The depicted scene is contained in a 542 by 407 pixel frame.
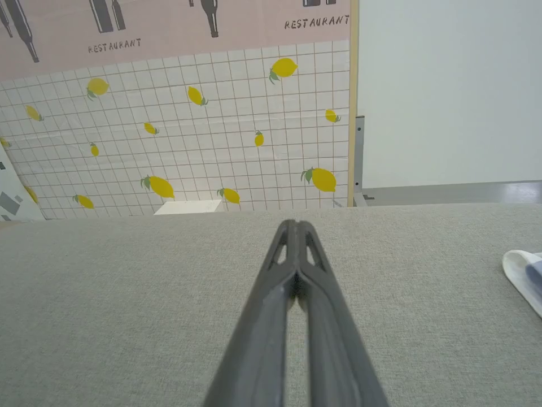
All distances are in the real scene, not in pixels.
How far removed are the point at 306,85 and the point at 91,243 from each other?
2.215 ft

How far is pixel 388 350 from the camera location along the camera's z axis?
21.8 centimetres

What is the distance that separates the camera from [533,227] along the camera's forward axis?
1.130 ft

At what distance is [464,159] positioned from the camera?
1001 mm

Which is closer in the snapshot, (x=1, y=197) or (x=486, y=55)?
(x=486, y=55)

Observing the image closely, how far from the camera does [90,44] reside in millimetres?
840

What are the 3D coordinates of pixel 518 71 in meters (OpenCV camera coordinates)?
(0.812, -0.434, 0.844)

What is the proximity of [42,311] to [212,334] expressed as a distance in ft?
0.66

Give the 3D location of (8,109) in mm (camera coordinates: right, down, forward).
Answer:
(-911, -325, 980)

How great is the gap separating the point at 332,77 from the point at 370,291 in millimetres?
695

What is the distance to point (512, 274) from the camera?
270mm

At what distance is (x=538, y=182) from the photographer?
3.297 feet

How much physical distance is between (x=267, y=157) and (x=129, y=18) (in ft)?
1.83

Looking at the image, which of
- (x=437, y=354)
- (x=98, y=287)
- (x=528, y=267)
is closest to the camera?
(x=437, y=354)

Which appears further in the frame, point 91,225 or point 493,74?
point 493,74

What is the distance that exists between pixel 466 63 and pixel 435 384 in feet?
3.37

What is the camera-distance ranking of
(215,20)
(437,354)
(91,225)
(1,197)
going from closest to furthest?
1. (437,354)
2. (91,225)
3. (215,20)
4. (1,197)

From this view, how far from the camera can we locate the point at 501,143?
0.96 metres

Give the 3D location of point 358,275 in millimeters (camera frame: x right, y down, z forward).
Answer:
(95, 77, 298)

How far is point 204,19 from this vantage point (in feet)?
2.54

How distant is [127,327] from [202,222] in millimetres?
207

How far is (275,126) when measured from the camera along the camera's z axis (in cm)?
88.5
